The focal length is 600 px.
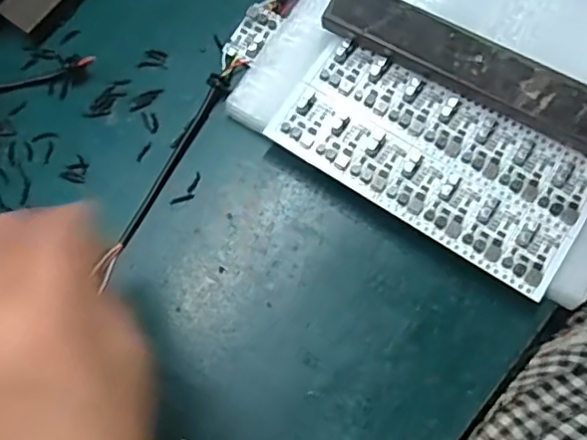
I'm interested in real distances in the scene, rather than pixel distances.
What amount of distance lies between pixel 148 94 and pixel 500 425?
284 millimetres

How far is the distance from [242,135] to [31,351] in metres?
0.206

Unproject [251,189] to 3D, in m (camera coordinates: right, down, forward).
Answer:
(-0.025, -0.018, 0.355)

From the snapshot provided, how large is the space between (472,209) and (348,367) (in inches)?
4.32

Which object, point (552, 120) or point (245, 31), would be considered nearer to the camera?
point (552, 120)

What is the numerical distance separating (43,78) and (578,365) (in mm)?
367

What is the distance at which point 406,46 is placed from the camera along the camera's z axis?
341mm

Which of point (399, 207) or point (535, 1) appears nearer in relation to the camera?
point (399, 207)

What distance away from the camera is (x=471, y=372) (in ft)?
1.067

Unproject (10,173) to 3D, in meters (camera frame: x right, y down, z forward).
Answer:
(-0.171, -0.028, 0.354)

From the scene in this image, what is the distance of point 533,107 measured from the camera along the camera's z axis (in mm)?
331

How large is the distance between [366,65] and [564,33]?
119 millimetres

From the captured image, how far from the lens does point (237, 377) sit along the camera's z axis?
1.061 ft

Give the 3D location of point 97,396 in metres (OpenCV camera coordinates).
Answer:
(-0.067, 0.060, 0.198)

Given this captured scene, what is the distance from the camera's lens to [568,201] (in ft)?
1.097

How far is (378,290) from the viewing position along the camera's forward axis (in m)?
0.339

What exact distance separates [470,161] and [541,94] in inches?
1.97

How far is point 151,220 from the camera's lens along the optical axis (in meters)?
0.346

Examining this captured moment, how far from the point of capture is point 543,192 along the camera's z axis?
0.335m

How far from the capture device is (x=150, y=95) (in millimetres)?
371
